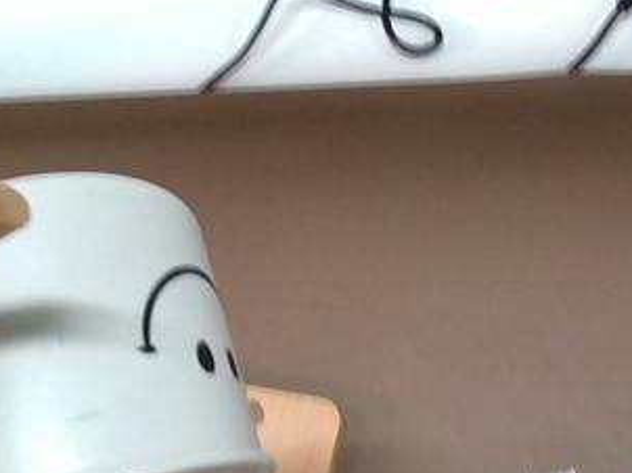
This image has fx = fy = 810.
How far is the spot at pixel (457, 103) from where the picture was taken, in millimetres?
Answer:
547 millimetres
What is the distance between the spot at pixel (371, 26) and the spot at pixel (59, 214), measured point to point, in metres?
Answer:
0.418 metres
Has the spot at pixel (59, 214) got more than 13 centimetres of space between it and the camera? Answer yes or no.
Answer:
yes
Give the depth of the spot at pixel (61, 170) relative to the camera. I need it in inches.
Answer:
23.1 inches
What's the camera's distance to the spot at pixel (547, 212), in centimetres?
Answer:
50.0 centimetres
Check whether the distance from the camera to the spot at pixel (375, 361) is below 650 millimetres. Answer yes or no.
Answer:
yes
